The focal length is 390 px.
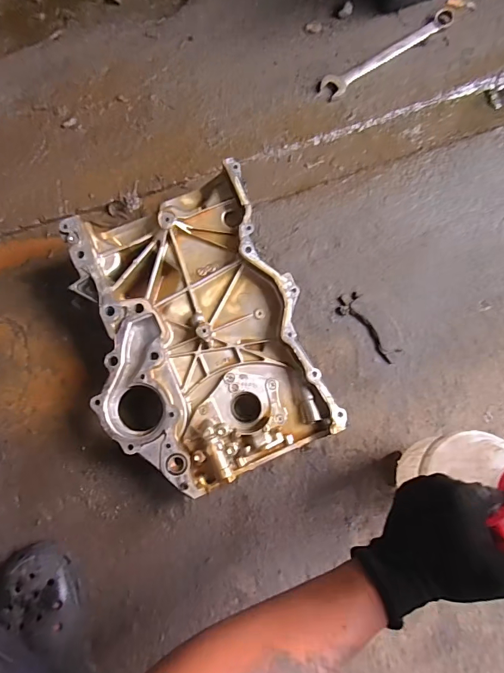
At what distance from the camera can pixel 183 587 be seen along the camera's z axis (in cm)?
50.2

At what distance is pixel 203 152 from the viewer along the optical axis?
2.142 feet

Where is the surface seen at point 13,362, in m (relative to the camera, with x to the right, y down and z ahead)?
(-0.355, 0.039, 0.571)

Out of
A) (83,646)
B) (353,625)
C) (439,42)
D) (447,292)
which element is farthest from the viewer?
(439,42)

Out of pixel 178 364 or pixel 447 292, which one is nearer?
pixel 178 364

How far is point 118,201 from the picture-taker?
2.076ft

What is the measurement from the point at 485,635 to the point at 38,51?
3.640 feet

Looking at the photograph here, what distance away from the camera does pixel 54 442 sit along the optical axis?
0.547m

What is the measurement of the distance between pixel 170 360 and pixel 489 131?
0.631m

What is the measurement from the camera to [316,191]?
2.101 feet

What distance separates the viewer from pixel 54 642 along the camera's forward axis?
43.5 centimetres

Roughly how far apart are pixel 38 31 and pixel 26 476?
0.789 m

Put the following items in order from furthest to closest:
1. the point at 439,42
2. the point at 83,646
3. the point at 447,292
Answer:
1. the point at 439,42
2. the point at 447,292
3. the point at 83,646

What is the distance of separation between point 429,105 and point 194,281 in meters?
0.496

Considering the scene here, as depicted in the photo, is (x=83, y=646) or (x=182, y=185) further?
(x=182, y=185)

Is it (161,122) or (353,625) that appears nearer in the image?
(353,625)

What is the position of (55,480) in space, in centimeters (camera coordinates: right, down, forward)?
(-27.6, 20.3, 53.5)

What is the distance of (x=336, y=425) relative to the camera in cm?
50.7

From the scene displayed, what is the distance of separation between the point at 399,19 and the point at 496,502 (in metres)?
0.786

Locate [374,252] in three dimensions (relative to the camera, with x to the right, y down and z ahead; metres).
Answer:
(0.188, -0.127, 0.616)

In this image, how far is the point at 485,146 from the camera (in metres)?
0.660

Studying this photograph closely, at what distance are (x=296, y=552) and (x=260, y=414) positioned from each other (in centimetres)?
18.9

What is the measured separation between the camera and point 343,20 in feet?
2.303
